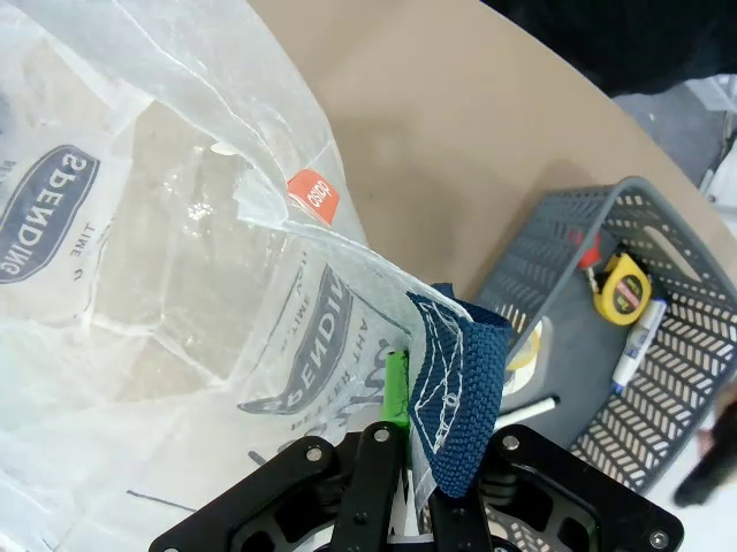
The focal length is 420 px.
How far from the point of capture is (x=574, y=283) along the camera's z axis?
0.357 meters

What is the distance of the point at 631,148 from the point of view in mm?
339

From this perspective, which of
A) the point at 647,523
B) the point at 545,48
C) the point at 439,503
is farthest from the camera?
the point at 545,48

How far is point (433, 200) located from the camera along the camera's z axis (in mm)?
358

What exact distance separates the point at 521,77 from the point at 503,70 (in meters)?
0.017

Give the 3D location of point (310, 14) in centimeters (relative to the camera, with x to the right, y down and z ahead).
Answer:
(-5.0, -26.1, 33.9)

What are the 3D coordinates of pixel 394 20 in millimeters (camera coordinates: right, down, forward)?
(30, -251, 336)

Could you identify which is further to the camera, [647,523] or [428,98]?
[428,98]

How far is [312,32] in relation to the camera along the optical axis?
0.342 metres

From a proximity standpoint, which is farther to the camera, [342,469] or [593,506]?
[342,469]

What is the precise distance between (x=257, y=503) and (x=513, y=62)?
1.294ft

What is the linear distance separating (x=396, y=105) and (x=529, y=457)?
328mm

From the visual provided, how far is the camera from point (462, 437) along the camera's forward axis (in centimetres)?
8.7

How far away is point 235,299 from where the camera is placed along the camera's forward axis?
36.6 cm

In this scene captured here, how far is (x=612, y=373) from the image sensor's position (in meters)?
0.370

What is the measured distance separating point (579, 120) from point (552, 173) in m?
0.063

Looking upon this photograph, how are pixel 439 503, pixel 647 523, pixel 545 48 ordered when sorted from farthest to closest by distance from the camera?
pixel 545 48
pixel 439 503
pixel 647 523

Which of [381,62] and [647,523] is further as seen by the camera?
[381,62]

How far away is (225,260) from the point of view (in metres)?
0.362

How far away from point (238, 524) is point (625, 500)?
0.270 ft

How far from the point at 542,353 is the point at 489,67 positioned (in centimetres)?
27.3

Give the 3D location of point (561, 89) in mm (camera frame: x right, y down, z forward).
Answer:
(187, -188, 334)

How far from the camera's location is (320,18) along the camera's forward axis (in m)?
0.340
